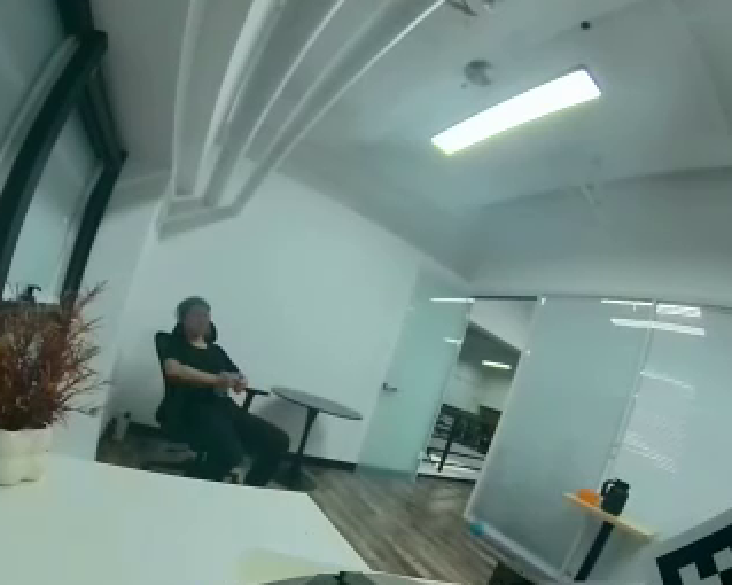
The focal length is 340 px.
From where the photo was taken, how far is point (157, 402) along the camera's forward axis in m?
2.442

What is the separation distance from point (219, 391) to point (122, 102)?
150.7cm

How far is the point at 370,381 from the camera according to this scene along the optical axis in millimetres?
3454

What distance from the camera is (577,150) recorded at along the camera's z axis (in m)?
2.732

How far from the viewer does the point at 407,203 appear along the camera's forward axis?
12.610ft

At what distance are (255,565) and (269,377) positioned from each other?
2867 millimetres

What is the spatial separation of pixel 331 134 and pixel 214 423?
2949 millimetres

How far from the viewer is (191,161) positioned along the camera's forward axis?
2.189 metres

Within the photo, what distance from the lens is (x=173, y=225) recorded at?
2700 millimetres

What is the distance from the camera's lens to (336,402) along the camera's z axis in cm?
324.6

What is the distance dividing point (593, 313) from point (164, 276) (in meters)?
3.661

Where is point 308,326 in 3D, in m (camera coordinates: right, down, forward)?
(-0.528, 0.307, 3.182)

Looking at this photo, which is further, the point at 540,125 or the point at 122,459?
the point at 540,125

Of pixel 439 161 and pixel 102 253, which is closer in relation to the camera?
pixel 102 253

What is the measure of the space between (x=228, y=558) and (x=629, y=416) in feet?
9.811

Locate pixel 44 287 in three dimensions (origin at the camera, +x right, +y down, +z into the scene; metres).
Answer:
(-1.455, -0.121, 1.265)

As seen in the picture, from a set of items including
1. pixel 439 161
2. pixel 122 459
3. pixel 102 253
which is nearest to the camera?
pixel 102 253

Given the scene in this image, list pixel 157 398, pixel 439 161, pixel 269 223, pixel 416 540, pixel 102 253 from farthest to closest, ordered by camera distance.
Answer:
pixel 439 161
pixel 269 223
pixel 157 398
pixel 416 540
pixel 102 253

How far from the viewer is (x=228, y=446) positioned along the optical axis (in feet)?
5.557

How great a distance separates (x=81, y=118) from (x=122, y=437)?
2160 millimetres

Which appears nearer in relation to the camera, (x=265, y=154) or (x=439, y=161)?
(x=265, y=154)

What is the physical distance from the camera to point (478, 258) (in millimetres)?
4162

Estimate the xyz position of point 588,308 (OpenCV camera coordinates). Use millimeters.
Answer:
(2004, 52, 2920)
